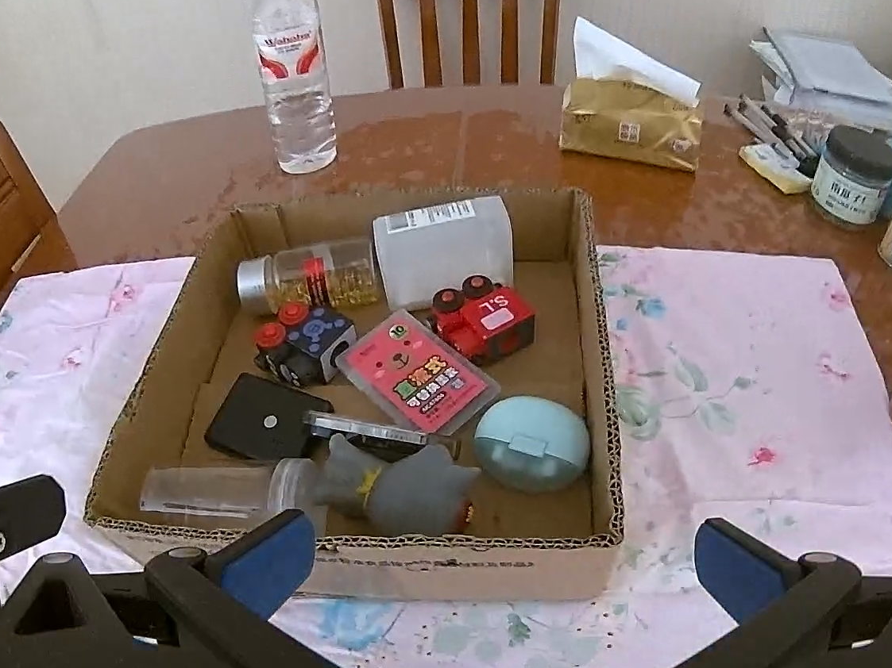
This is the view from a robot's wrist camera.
Q1. If only the left half of the picture were kept, would the tissue pack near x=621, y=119 be cropped out?
1. no 2. yes
A1. 2. yes

Q2. Suppose a straight sweep across the picture passes the white plastic bottle near x=286, y=29 and then the black lid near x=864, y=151. Does it end on the right or left side?
1. left 2. right
A2. 2. right

Q3. Suppose the image is rotated 180 degrees. Which of the white plastic bottle near x=286, y=29 or the black lid would end up nearer the bottom edge?
1. the white plastic bottle 2. the black lid
A3. 1. the white plastic bottle

Q4. Would it be false to say the red toy truck is to the right of the white plastic bottle near x=286, y=29 from the camera's view?
1. yes 2. no
A4. 2. no

Q5. If the black lid were pulled directly toward the red toy truck, would it move to the right or left in the image?
1. left 2. right
A5. 1. left

